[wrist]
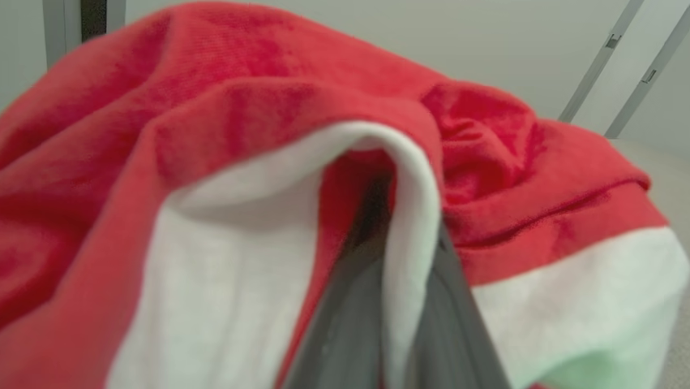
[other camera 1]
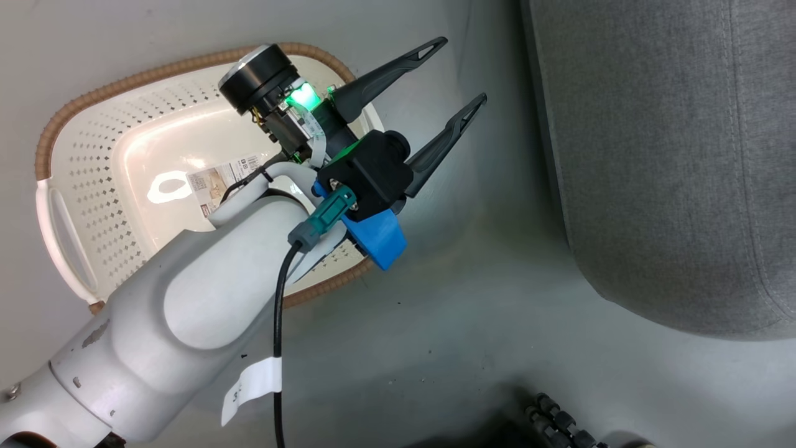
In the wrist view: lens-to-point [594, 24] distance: 901 mm
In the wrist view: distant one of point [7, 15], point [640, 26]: point [640, 26]
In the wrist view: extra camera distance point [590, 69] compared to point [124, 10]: 536 mm
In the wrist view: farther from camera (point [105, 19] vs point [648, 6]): point [648, 6]
